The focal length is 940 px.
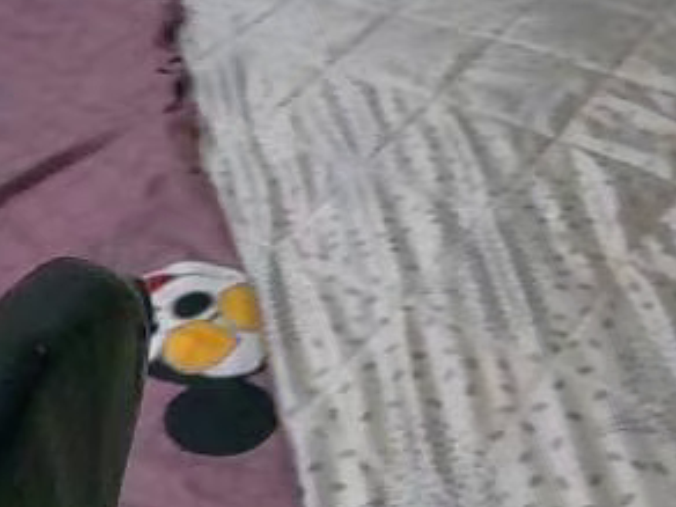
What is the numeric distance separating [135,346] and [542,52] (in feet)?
2.190

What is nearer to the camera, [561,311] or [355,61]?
[561,311]

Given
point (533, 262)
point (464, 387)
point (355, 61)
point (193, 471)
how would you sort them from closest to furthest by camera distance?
point (193, 471)
point (464, 387)
point (533, 262)
point (355, 61)

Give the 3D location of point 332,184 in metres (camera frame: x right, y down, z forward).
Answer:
(-0.003, -0.045, 0.618)

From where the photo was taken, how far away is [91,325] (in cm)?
8.5

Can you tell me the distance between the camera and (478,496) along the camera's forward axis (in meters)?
0.445

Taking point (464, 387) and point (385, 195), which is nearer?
point (464, 387)

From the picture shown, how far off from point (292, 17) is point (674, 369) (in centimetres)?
44.1

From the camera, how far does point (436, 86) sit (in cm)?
69.4

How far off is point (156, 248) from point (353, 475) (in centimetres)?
18.3

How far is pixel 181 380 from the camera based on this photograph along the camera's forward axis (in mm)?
481

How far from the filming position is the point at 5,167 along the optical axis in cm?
60.6

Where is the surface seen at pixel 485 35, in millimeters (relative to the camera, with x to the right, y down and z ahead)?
(117, -172, 741)

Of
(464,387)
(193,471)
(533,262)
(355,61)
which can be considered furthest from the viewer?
(355,61)

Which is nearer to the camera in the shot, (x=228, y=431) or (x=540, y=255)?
(x=228, y=431)

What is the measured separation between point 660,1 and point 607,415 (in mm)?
434

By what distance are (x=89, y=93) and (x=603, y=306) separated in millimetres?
379

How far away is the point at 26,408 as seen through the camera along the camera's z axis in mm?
71

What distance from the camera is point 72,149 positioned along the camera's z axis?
61.2 cm

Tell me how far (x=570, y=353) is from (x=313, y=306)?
0.146m

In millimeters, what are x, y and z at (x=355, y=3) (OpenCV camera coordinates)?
(16, -210, 789)

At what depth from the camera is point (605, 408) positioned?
0.475m

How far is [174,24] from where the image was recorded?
75.5 cm
